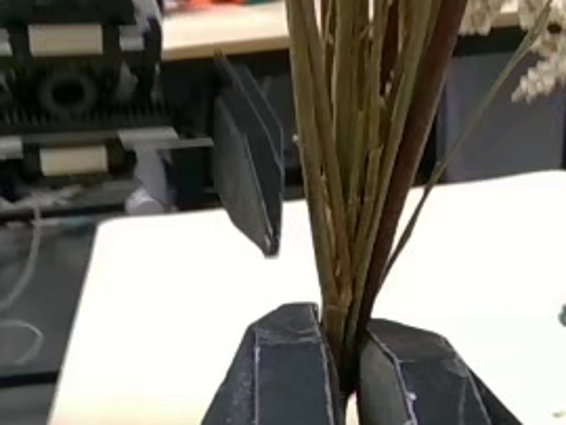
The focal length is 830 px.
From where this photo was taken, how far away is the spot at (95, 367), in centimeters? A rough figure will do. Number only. 52
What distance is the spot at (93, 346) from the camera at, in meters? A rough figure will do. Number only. 0.54
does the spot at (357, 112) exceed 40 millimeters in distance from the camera Yes.
